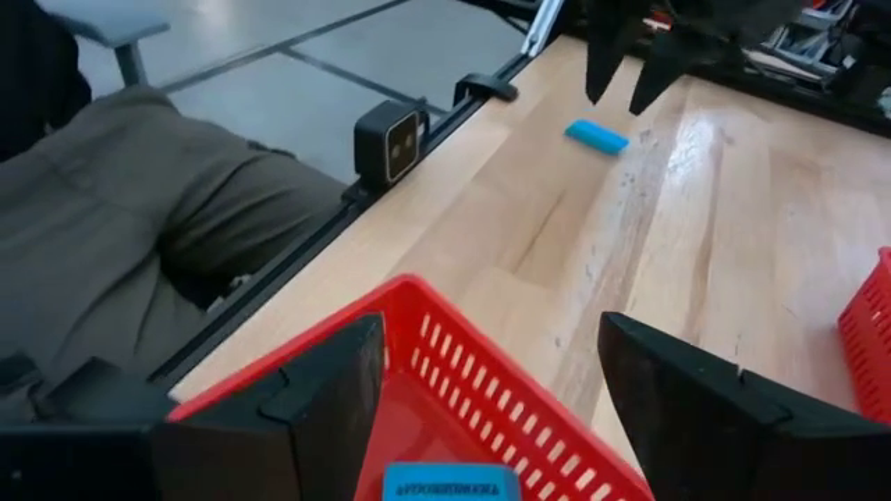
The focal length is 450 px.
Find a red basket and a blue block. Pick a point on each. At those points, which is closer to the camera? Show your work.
Red basket: at (465, 411), depth ≈ 20.8 cm
Blue block: at (415, 480), depth ≈ 17.7 cm
Compare the depths: 17.7 < 20.8
Answer: blue block
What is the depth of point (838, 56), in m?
0.531
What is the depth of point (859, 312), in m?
0.278
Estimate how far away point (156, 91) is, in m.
0.697
